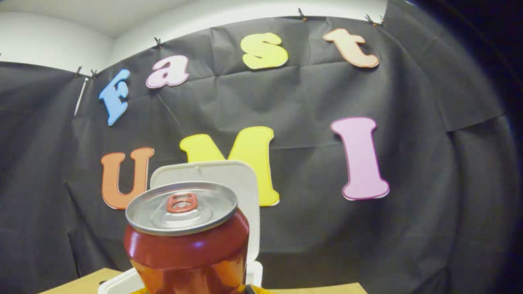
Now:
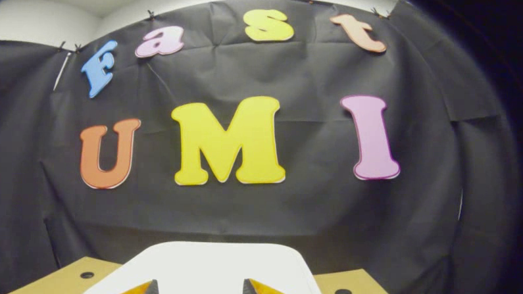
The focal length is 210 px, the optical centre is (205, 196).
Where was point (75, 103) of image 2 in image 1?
[96, 130]
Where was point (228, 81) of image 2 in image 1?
[228, 112]
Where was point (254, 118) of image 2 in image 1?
[251, 148]
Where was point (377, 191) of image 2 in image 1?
[368, 209]
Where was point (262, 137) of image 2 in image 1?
[258, 165]
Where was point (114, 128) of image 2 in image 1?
[131, 155]
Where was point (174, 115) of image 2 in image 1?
[182, 145]
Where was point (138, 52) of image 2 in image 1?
[149, 82]
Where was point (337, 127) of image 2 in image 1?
[328, 151]
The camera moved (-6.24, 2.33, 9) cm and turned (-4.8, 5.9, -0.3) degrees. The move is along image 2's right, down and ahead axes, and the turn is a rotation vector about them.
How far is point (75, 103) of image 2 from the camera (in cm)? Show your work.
Match in image 1: (96, 130)
Lens distortion: too large to triangulate
Depth ~ 79.5 cm
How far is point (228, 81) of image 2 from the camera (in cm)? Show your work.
Match in image 1: (228, 112)
Lens distortion: too large to triangulate
Depth ~ 59.4 cm
